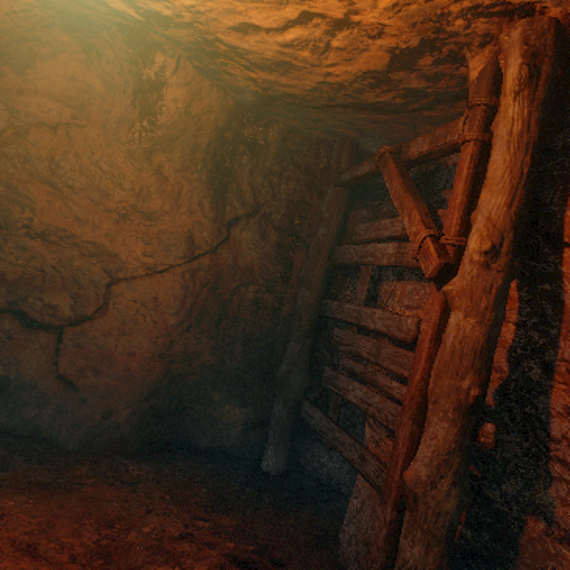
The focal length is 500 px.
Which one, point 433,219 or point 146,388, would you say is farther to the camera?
point 146,388

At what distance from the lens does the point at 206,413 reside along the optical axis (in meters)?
6.78

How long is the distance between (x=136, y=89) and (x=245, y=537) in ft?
15.9

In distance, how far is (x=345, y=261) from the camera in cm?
621

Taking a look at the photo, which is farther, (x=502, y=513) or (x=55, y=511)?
(x=55, y=511)

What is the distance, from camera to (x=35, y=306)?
613 centimetres

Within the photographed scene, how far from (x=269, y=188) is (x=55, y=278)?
2.94 m

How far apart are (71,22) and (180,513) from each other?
504 cm

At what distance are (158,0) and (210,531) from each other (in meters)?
4.60

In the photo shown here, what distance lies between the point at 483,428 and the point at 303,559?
84.4 inches

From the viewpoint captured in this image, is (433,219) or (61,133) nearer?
(433,219)

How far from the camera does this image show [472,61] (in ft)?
13.0

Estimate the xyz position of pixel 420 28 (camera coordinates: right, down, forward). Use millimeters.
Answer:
(1071, -2011, 3902)

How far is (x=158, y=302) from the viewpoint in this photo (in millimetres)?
6226

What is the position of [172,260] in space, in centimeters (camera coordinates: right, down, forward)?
(-139, -31, 625)

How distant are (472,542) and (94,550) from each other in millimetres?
2932

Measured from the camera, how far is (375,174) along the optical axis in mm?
5641

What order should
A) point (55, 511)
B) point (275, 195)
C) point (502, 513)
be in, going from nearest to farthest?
point (502, 513) → point (55, 511) → point (275, 195)

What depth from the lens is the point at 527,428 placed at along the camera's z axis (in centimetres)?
371

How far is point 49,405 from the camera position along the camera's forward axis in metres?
6.01

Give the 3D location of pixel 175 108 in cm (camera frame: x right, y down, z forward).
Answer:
(-124, -201, 573)

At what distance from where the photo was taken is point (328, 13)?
3.93 meters

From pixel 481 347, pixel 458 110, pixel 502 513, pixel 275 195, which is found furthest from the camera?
pixel 275 195
